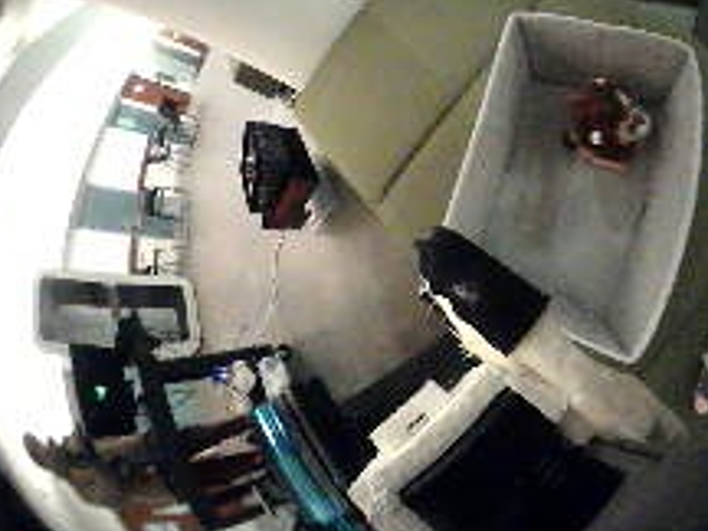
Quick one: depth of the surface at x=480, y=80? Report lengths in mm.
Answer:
348 millimeters
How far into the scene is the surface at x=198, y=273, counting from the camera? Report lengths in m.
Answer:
3.186 meters
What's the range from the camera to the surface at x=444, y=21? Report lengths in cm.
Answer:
37.4 centimeters
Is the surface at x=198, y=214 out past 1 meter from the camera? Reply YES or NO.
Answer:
YES
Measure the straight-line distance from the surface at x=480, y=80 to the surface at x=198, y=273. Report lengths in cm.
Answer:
376.7 centimeters
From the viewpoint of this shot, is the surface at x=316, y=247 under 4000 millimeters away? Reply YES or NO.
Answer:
YES
